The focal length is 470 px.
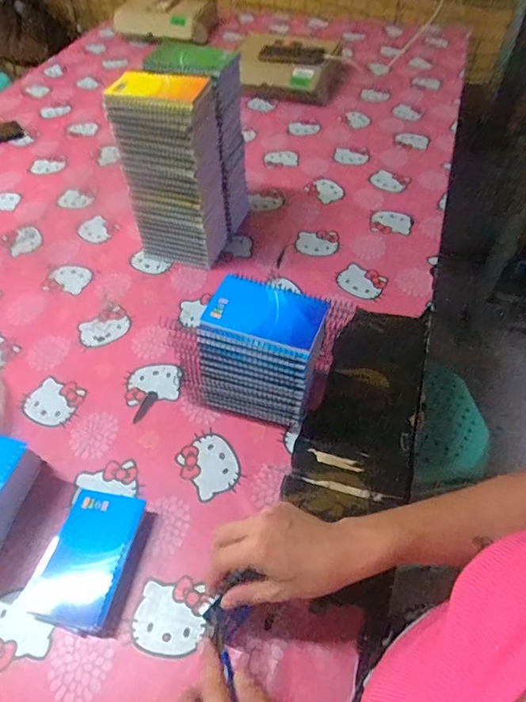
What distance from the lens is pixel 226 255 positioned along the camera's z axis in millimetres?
876

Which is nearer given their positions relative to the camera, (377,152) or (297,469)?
(297,469)

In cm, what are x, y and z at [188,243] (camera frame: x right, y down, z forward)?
(-13.0, -18.6, 81.7)

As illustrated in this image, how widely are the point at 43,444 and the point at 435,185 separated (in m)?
0.922

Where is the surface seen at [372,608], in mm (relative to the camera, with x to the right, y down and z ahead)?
(115, 271, 497)

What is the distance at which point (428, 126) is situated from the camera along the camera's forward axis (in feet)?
4.184

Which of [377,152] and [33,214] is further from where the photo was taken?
[377,152]

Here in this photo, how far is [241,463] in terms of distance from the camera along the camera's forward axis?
0.613m

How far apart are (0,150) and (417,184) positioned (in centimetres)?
98.2

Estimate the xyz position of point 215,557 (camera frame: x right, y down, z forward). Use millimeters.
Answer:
(-44, 188, 431)

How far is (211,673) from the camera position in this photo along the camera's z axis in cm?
39.4

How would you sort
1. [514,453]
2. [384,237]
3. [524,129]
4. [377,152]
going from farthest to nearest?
[524,129] → [514,453] → [377,152] → [384,237]

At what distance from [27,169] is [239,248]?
23.45 inches

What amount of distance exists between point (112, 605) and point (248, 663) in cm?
15.7

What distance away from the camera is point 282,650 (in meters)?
0.484

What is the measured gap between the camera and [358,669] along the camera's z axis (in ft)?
1.543

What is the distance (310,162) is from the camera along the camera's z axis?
3.596 ft

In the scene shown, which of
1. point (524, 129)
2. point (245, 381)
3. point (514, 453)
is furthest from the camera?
point (524, 129)

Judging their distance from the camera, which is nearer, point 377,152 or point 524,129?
point 377,152

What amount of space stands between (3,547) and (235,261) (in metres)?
0.566

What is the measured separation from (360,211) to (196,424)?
0.567 meters

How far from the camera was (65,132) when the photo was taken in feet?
3.990

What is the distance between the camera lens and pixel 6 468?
54.4 centimetres
